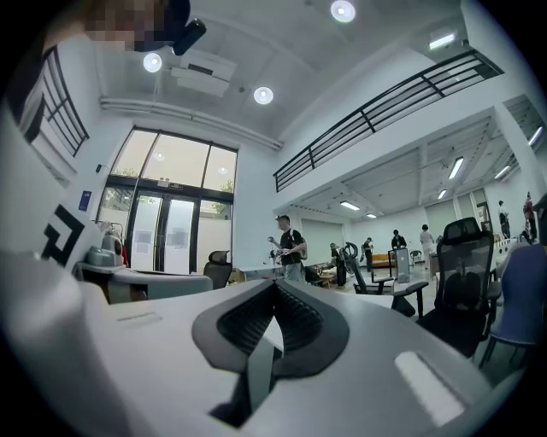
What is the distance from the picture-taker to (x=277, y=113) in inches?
137.60

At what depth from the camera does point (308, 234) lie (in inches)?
179.80

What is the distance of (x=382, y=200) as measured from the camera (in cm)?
374.0

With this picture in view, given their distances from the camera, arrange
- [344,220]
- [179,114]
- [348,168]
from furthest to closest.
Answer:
1. [344,220]
2. [179,114]
3. [348,168]

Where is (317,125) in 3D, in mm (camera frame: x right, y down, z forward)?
(1158, -2510, 2990)

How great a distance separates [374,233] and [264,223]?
4731 mm

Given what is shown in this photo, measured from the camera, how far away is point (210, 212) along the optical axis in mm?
3223

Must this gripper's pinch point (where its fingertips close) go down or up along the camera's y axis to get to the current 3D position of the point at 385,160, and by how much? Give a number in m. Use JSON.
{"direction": "up", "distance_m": 0.990}

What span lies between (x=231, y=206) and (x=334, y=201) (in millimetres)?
3201

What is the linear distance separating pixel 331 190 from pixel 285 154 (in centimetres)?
199.7

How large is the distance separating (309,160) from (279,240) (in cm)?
237.8

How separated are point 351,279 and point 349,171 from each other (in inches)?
149.26

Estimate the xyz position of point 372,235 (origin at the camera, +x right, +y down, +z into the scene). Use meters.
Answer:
(4.220, 0.837, 4.801)

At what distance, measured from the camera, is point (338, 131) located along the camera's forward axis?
2.350 m

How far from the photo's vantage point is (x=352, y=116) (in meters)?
2.009

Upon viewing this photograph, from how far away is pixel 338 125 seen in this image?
7.545 ft

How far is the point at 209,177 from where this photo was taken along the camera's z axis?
3.366 metres

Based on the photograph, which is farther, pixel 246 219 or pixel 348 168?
pixel 246 219

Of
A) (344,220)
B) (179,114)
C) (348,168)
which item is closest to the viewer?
(348,168)

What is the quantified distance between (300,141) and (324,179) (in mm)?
1890

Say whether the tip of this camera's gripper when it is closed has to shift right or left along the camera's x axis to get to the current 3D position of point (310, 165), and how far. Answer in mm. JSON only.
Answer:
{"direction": "right", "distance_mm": 873}

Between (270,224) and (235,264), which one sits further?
(270,224)

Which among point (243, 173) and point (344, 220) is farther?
point (344, 220)

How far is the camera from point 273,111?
3.438m

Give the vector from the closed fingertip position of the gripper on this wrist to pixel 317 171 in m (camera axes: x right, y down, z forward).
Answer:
(0.916, -1.015, 2.498)

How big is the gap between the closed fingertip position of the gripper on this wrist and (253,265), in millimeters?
3348

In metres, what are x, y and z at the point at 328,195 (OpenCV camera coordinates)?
(1.539, -0.602, 3.521)
